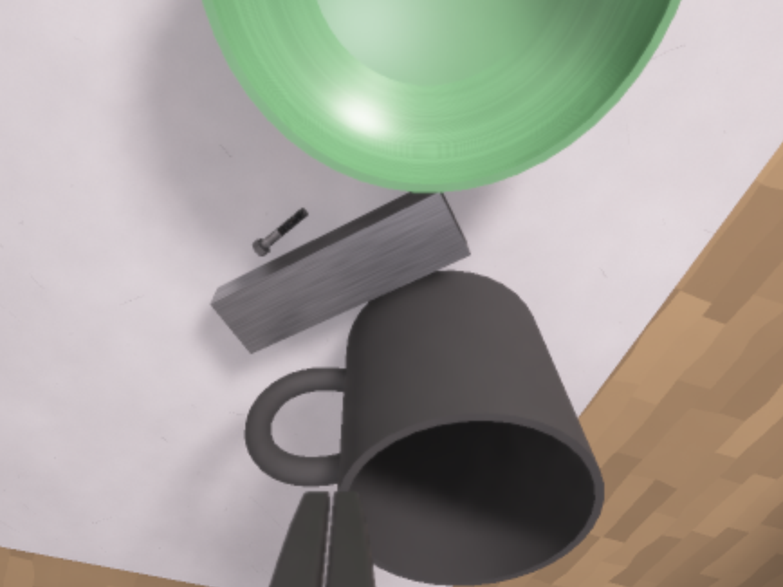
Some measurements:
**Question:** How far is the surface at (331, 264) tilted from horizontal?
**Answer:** 0 degrees

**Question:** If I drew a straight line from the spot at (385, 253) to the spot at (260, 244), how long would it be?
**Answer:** 50 mm

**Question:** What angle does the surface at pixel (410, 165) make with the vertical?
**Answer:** 31 degrees

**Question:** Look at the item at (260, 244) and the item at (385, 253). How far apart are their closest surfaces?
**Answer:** 4 mm

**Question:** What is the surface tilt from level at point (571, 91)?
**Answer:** 49 degrees

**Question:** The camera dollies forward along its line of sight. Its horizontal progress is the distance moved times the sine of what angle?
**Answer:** 32 degrees

